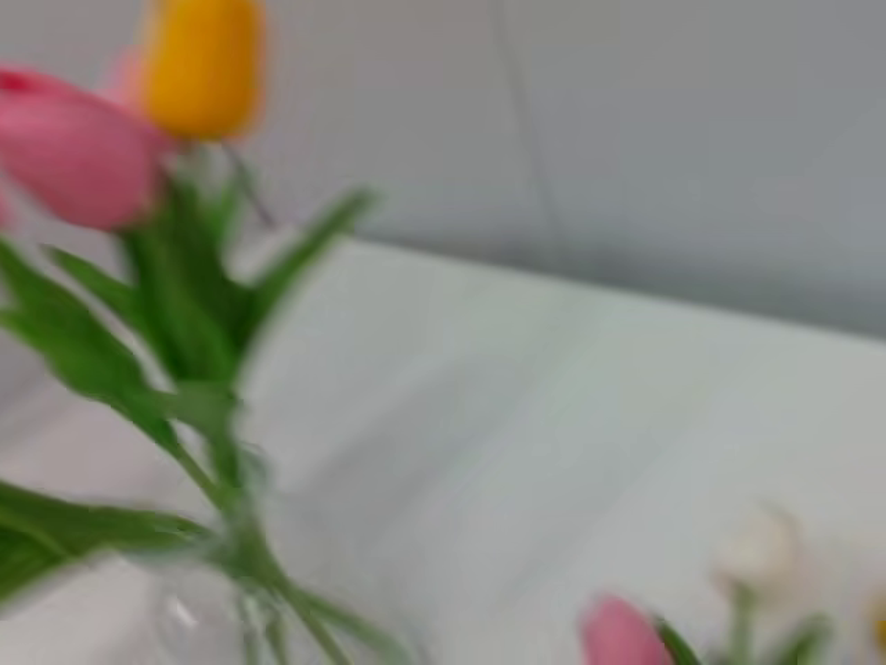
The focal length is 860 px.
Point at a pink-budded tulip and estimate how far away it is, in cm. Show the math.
Location: (619, 636)
Endpoints: (580, 631), (655, 631)
Apparent span = 655 − 580 = 75 px
Real span ≈ 3.0 cm
Depth = focal length × real span / apparent span = 860 × 3.0 / 75 = 34.4 cm
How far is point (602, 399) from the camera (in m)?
0.484
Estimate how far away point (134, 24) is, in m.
0.836
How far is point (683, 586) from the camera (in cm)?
39.5
